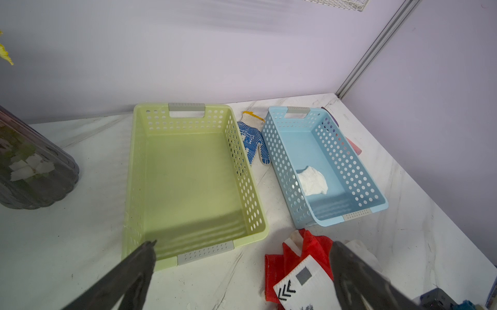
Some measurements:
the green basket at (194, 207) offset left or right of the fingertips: left 101 millimetres
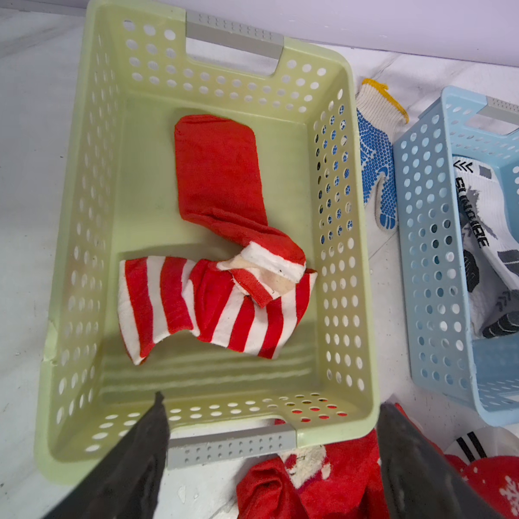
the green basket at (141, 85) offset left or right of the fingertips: left 127 millimetres
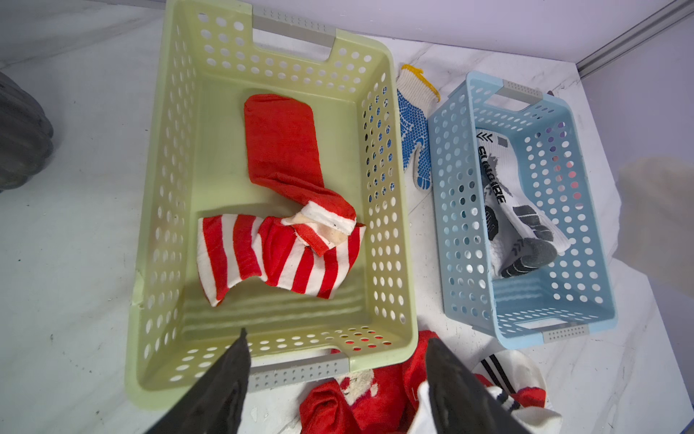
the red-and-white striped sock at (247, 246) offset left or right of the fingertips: left 83 millimetres
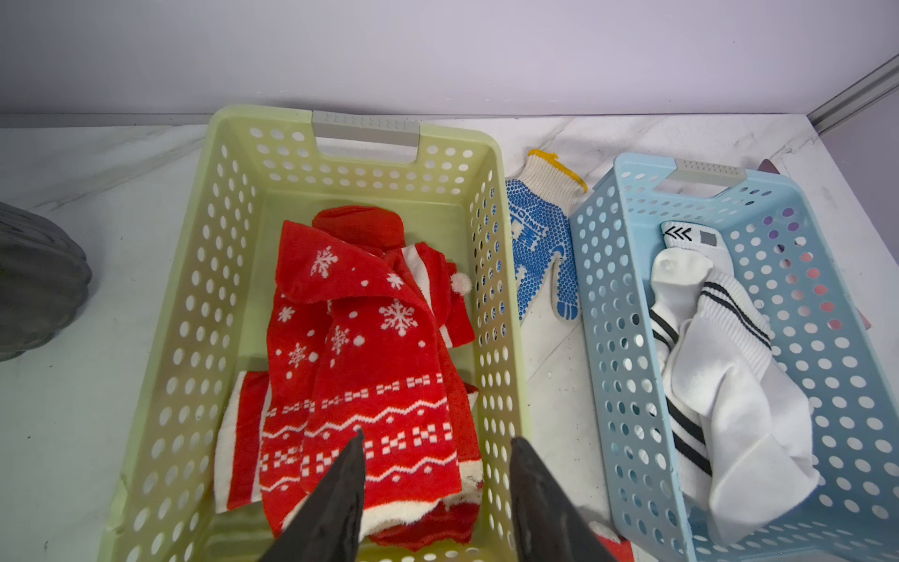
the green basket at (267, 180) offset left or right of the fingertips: left 154 millimetres
